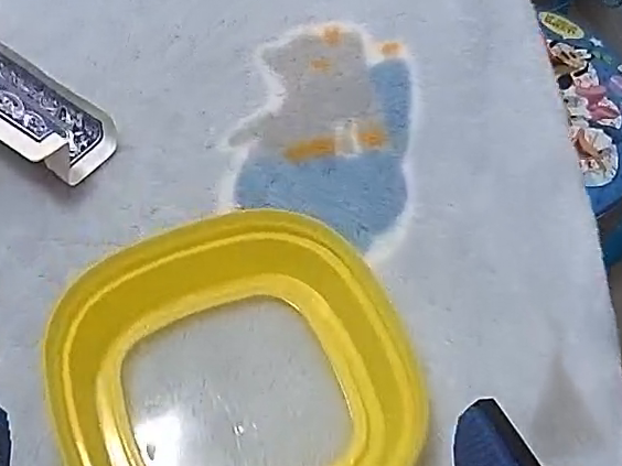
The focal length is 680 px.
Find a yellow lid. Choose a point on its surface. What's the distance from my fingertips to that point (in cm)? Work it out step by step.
Where the fingertips would meet: at (239, 414), depth ~ 12.9 cm
Yellow lid: at (234, 389), depth ~ 14.5 cm
Ahead = object depth - fingertip depth = 14.5 - 12.9 = 1.6 cm
Right of the fingertips ~ -0.1 cm
Down from the fingertips ~ -0.1 cm
Distance = sqrt(ahead**2 + right**2 + down**2) = sqrt(1.6**2 + (-0.1)**2 + (-0.1)**2) = 1.6 cm
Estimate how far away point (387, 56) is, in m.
0.198
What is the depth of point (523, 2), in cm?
21.1
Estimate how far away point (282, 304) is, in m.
0.155
